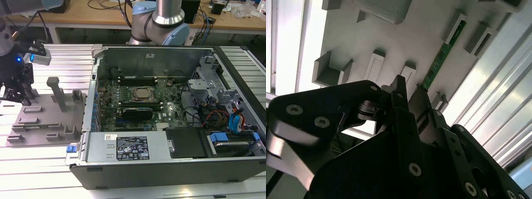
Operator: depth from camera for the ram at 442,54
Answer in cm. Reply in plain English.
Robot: About 21 centimeters from the camera.
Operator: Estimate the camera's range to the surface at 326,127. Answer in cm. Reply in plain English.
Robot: I'd say 7 centimeters.
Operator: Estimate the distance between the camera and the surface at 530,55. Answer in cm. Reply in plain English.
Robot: Depth: 23 centimeters.
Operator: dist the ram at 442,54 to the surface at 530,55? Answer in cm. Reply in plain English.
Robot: 13 centimeters
